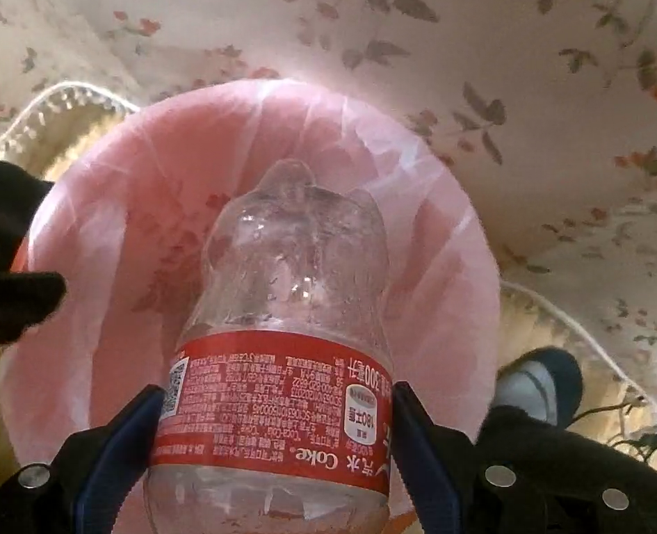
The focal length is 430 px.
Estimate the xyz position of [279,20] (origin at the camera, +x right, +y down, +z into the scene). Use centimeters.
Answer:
(-2.1, -12.4, 18.8)

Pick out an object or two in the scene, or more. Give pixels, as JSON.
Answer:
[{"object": "empty clear Coke bottle", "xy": [277, 414]}]

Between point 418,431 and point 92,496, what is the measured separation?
0.070 meters

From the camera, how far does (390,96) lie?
217 millimetres

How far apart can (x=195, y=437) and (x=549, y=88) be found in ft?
0.541

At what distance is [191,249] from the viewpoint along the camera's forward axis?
0.399 metres

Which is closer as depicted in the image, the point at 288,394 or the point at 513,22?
the point at 288,394

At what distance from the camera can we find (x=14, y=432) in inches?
7.72

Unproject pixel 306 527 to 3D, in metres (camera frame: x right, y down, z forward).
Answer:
(-0.003, 0.049, 0.070)

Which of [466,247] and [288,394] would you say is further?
[466,247]

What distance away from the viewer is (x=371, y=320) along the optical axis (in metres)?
0.108

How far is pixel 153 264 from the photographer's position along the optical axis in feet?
1.149

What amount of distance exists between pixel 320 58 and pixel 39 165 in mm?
501

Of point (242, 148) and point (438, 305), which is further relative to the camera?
point (242, 148)

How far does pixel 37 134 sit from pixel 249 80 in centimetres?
37.6

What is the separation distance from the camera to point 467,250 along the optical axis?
0.733 feet

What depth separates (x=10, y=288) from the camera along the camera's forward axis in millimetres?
86

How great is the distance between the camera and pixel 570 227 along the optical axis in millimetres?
213
